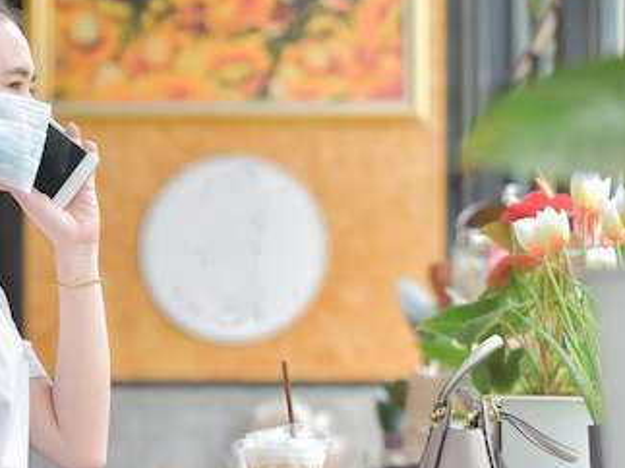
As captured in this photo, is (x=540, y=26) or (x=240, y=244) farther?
(x=240, y=244)

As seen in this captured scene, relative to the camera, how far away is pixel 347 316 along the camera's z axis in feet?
21.5

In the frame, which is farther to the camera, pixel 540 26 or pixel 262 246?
pixel 262 246

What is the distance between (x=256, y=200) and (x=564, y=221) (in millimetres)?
4535

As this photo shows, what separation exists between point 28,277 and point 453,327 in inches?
177

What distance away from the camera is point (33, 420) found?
2.35 meters

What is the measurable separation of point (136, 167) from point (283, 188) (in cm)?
49

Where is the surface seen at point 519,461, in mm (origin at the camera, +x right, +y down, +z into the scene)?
(207, 228, 2021)

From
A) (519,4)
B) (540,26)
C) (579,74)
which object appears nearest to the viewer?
(579,74)

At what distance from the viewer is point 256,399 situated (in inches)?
257

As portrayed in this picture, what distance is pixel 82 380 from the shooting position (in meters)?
2.30

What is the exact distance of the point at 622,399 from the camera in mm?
1030

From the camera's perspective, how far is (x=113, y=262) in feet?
21.5

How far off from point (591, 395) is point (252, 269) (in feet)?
15.1

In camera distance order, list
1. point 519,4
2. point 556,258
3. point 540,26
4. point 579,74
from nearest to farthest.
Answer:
1. point 579,74
2. point 556,258
3. point 540,26
4. point 519,4

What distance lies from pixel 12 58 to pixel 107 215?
14.3ft

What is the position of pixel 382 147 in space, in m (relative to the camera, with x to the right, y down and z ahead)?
(0.23, -0.28, 6.57)

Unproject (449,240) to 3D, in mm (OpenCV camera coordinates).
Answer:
(443, 22, 6511)

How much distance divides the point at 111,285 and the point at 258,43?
925mm

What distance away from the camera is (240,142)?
658cm

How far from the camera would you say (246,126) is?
21.6ft

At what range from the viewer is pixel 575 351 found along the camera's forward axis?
2029 mm

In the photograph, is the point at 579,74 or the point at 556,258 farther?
the point at 556,258
